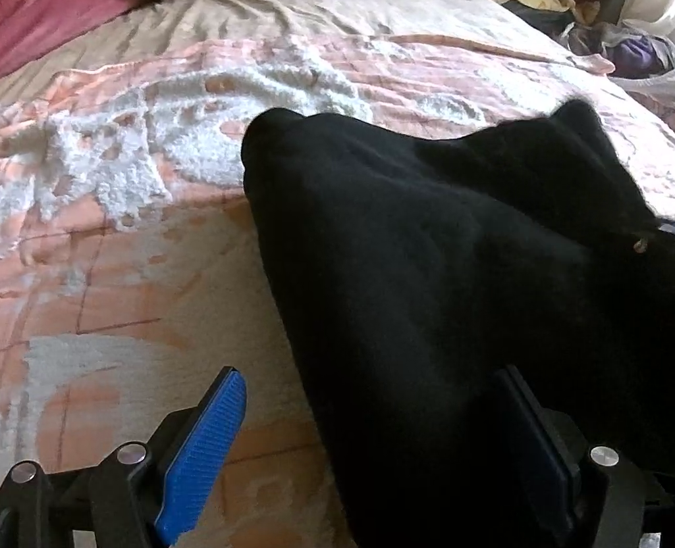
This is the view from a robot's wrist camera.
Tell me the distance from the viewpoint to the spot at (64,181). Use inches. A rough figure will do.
around 10 inches

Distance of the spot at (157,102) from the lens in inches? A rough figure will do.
around 12 inches

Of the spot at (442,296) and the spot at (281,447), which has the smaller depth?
the spot at (442,296)

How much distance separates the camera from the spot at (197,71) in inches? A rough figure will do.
around 14 inches

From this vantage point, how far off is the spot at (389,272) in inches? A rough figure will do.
around 5 inches

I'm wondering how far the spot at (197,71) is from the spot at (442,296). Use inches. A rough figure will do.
around 14 inches

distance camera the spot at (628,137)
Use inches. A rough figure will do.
around 14 inches

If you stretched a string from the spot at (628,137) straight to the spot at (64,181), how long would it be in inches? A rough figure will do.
around 22 inches

